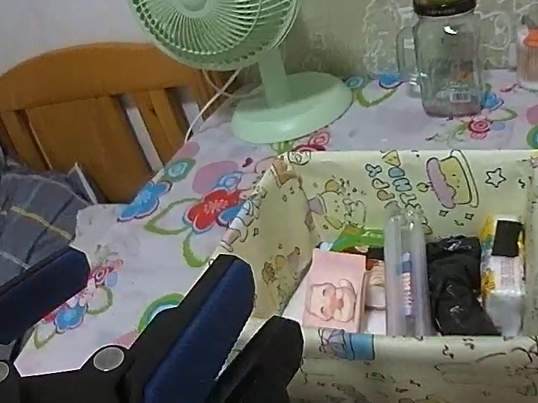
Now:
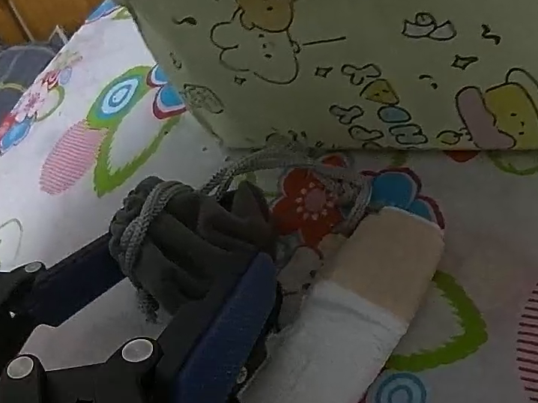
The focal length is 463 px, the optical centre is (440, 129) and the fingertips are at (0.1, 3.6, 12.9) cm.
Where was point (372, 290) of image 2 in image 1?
out of view
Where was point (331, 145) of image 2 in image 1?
out of view
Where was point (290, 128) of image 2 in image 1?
[301, 397]
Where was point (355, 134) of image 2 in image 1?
out of view
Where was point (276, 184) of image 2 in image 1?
out of view
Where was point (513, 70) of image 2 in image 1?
[430, 395]
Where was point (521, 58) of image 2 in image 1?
[433, 391]
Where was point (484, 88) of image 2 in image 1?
[414, 399]
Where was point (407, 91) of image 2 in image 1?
[371, 396]
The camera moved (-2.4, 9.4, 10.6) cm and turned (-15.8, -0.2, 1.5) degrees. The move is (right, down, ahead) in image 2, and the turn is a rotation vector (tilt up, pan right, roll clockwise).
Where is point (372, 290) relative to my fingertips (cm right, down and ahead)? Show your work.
Match in image 1: out of view, so can't triangulate
Estimated depth: about 13.0 cm
Right of the camera: about -2.0 cm
Down from the camera: about 4.7 cm
Offset = (right, down, depth) - fingertips = (-2.0, 4.7, 13.0) - (0.1, 3.6, 12.9) = (-2.1, 1.1, 0.1) cm
Between the fingers? maybe
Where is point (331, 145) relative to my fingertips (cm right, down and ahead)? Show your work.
Match in image 1: out of view, so can't triangulate
Estimated depth: about 17.5 cm
Right of the camera = (x - centre x) * depth / focal length = (331 - 440) * 17.5 / 463 = -4.1 cm
Down from the camera = (y - centre y) * depth / focal length = (145 - 129) * 17.5 / 463 = 0.6 cm
Offset = (right, down, depth) - fingertips = (-4.1, 0.6, 17.5) - (0.1, 3.6, 12.9) = (-4.2, -3.0, 4.6) cm
Between the fingers? no
